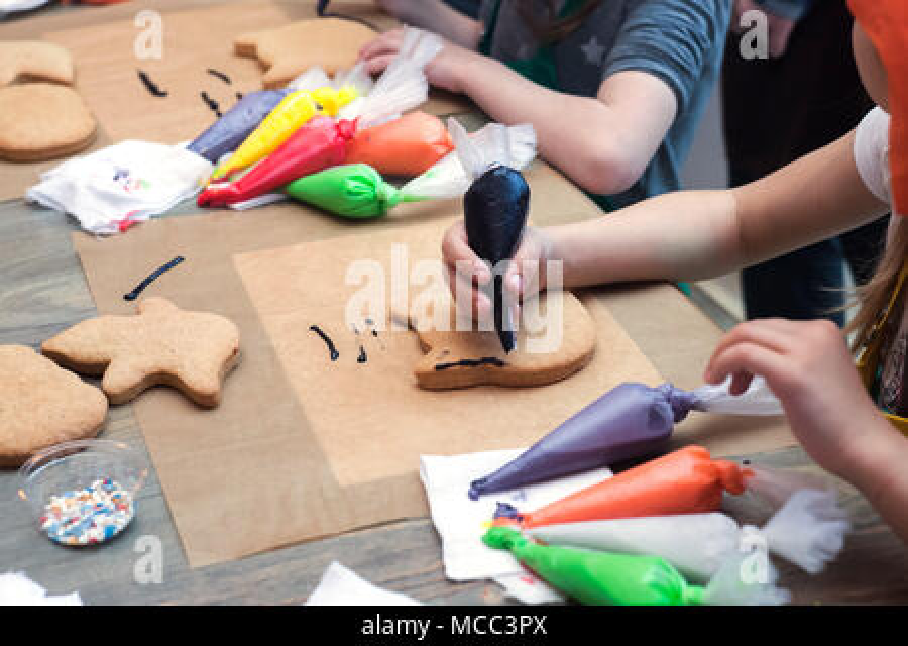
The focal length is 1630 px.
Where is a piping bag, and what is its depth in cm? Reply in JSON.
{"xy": [717, 533], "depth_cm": 86.2}
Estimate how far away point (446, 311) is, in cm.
107.9
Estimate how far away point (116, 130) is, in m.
1.358
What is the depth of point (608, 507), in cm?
89.6
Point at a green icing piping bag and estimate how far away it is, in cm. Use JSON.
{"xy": [628, 574], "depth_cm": 83.5}
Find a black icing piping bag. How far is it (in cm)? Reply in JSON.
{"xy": [493, 217], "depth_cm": 104.4}
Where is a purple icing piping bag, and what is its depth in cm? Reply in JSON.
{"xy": [618, 428], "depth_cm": 94.2}
